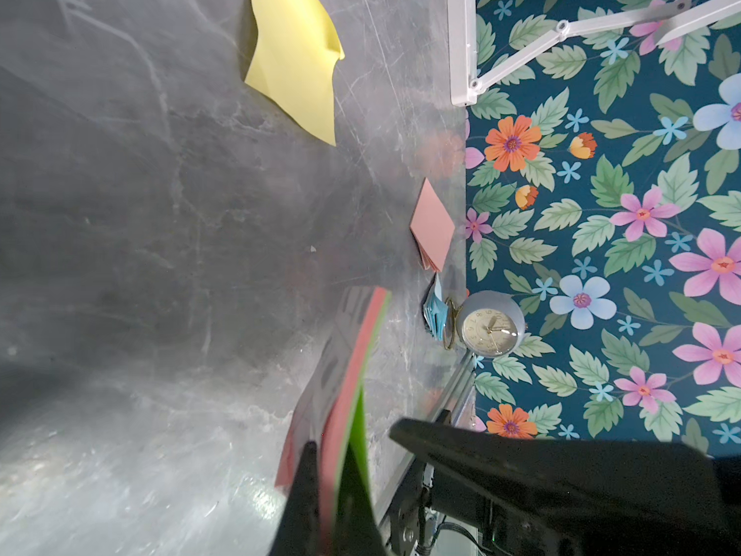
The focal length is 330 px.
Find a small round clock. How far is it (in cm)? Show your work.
Location: (488, 317)
Opposite edges: (464, 343), (516, 303)
Apparent size = sqrt((516 - 464)^2 + (343 - 303)^2) = 66 px
Real size: about 8.7 cm
Distance from the camera = focal length * real size / apparent size = 330 * 8.7 / 66 = 43.5 cm
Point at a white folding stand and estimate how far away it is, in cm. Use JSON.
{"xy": [686, 18], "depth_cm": 34.3}
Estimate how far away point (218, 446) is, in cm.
15.5
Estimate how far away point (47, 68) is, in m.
0.10
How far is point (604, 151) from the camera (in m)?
0.52
